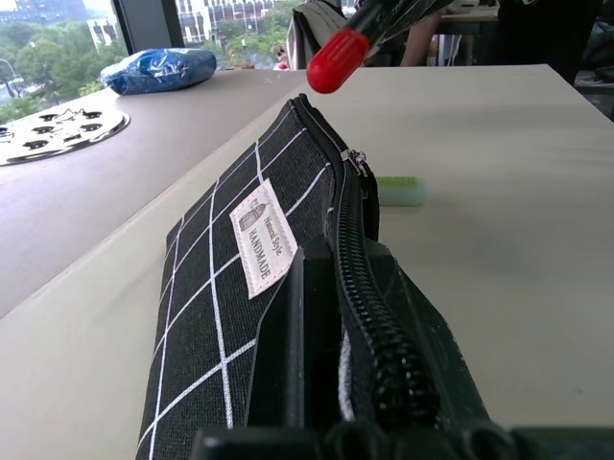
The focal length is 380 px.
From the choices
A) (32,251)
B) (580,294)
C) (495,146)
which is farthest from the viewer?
(495,146)

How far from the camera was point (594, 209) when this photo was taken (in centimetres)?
24.9

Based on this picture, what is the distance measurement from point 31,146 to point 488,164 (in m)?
0.474

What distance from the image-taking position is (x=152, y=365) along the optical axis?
166 mm

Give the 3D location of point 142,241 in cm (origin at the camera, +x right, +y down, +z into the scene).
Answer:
(-11.4, 0.7, 25.7)

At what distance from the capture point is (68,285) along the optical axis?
0.222 meters

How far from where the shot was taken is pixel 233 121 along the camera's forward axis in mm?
463

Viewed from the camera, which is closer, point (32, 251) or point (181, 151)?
point (32, 251)

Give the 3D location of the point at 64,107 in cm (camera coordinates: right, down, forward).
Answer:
(-35.8, -18.0, 54.6)

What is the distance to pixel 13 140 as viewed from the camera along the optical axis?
435 mm

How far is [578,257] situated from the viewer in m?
0.211

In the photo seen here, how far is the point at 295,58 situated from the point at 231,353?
4.000 ft

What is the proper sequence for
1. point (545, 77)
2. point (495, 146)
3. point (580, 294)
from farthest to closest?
point (545, 77)
point (495, 146)
point (580, 294)

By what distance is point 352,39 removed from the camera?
157 millimetres

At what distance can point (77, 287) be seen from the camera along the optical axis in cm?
22.0

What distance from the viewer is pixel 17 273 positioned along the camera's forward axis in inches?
9.27

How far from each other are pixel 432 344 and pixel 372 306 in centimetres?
1.2

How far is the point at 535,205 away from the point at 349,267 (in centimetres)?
23.7

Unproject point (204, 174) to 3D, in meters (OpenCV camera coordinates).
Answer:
(-0.094, -0.050, 0.338)

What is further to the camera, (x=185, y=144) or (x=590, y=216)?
(x=185, y=144)

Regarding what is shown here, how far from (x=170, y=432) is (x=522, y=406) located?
12.7 centimetres

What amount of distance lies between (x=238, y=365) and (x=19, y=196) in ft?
1.054

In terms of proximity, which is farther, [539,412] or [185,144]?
[185,144]
